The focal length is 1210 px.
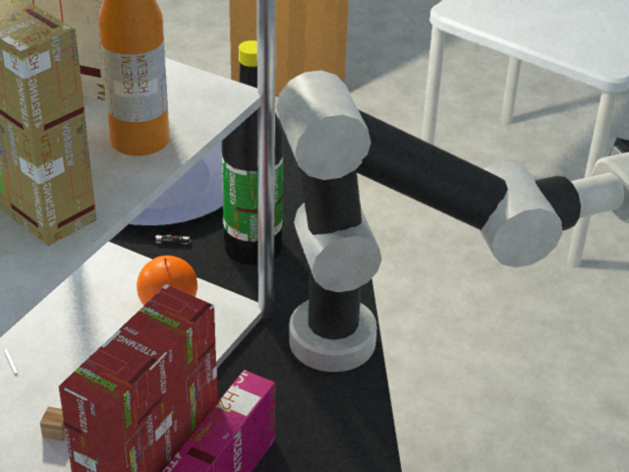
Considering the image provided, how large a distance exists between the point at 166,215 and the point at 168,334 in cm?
49.7

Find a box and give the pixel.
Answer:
(143, 387)

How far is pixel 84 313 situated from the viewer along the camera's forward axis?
1.48 meters

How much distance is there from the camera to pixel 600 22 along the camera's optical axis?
2.43 meters

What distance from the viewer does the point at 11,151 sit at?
3.467 ft

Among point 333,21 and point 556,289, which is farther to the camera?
point 333,21

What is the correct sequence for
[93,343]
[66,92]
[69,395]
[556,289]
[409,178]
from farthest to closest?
[556,289] > [93,343] > [409,178] > [69,395] > [66,92]

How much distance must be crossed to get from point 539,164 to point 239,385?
5.571 feet

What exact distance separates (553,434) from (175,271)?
1.00m

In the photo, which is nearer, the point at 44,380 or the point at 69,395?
the point at 69,395

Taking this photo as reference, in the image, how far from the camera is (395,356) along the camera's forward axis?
7.635 ft

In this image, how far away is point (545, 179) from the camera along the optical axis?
132.7cm

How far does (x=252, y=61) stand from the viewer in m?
1.41

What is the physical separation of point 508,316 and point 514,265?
1146 millimetres

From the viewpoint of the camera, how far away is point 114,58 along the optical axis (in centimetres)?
113.6

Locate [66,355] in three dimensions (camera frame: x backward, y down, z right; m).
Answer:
(-1.420, 0.140, -0.291)

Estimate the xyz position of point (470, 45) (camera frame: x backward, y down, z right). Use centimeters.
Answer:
(-325.3, -51.0, 41.8)

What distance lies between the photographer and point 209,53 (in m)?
3.19
